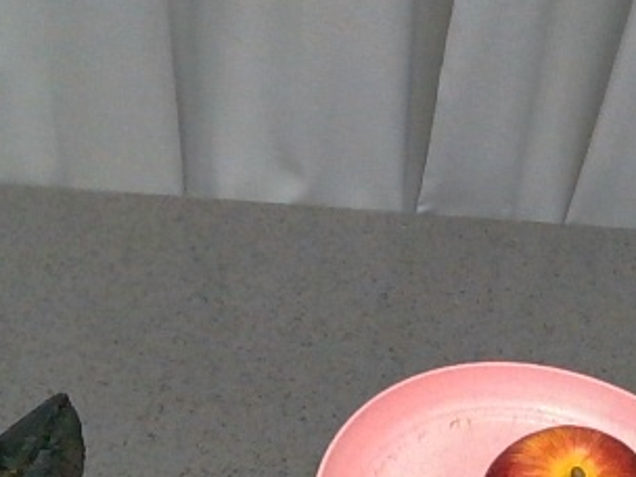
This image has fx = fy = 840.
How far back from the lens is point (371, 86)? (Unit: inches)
25.8in.
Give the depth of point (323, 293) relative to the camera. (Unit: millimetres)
608mm.
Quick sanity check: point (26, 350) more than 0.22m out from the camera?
Yes.
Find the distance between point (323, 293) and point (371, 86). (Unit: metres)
0.170m.
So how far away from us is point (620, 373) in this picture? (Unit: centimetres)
54.4cm.
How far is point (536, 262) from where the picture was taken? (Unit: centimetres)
65.4cm.
